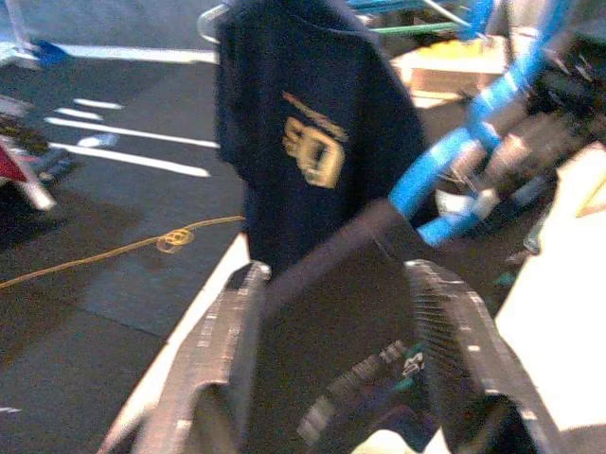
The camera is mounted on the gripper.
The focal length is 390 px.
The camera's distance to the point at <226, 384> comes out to 3 inches.
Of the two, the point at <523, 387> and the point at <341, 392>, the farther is the point at <341, 392>.
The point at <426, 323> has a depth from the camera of 4 inches.
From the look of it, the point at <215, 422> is 3 inches from the camera.
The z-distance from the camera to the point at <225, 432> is 3 inches.
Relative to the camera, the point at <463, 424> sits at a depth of 3 inches.
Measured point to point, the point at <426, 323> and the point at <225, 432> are 2 inches apart.
